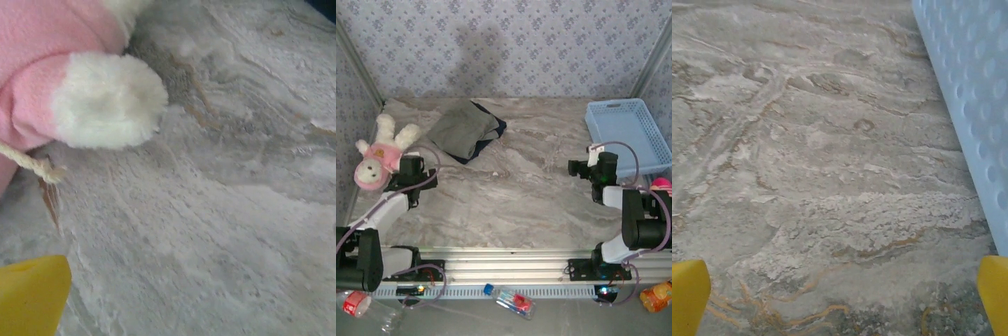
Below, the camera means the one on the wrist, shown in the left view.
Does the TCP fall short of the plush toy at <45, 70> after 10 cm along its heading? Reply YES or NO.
NO.
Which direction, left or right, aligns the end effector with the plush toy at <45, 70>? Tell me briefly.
To reach the plush toy at <45, 70>, the hand has to go left.
